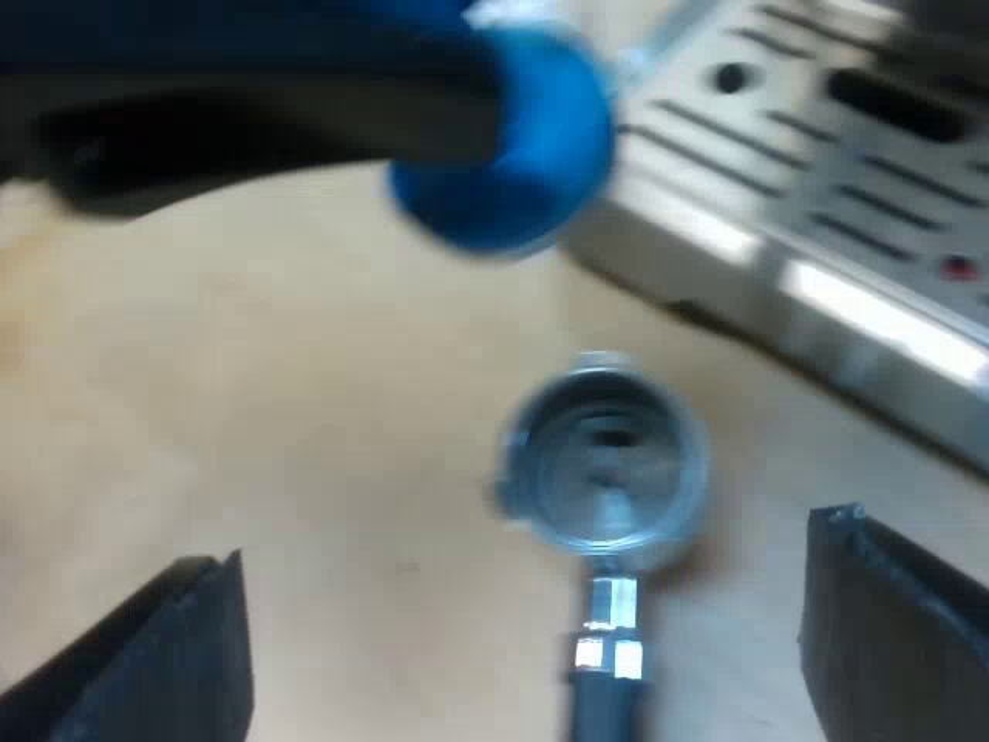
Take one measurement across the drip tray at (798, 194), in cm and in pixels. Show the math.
Actual size ≈ 12.8 cm
Edges: (775, 350), (932, 44)
Apparent size = sqrt((932 - 775)^2 + (350 - 44)^2) = 344 px
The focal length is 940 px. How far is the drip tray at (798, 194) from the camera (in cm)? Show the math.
Distance from the camera = focal length * actual size / apparent size = 940 * 12.8 / 344 = 35.0 cm
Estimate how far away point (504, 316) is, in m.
0.396
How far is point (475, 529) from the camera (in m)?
0.346
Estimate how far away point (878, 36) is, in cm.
35.6
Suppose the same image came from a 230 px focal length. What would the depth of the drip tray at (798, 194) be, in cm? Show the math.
Distance from the camera = focal length * actual size / apparent size = 230 * 12.8 / 344 = 8.6 cm
